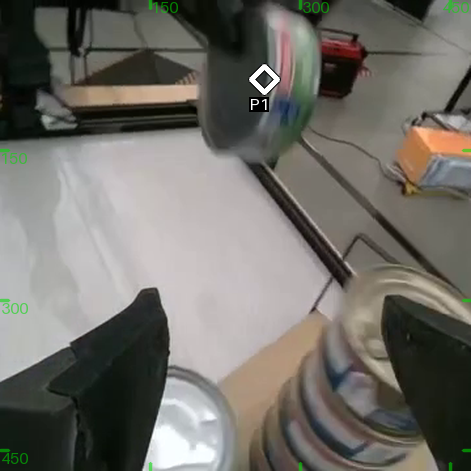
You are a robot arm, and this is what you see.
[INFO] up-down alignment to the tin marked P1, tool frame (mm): 56 up
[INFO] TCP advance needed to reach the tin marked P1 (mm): 152
